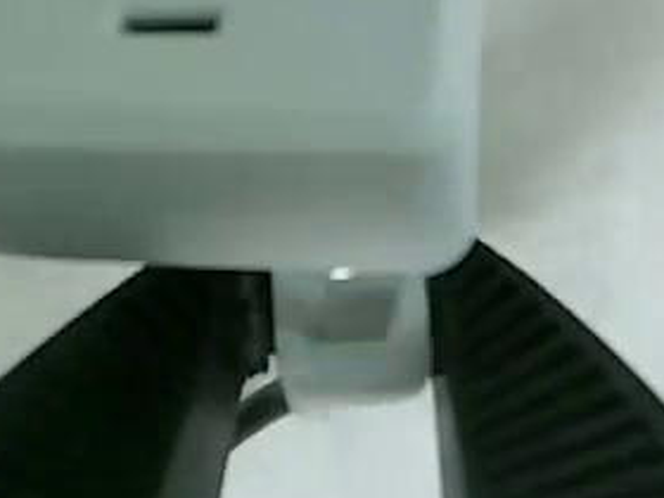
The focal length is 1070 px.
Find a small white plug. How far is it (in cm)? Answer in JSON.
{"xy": [349, 347], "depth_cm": 12.0}
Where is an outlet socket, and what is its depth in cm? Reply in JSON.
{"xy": [124, 27], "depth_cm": 7.9}
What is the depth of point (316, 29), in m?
0.07
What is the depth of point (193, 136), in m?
0.07
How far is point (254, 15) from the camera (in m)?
0.08
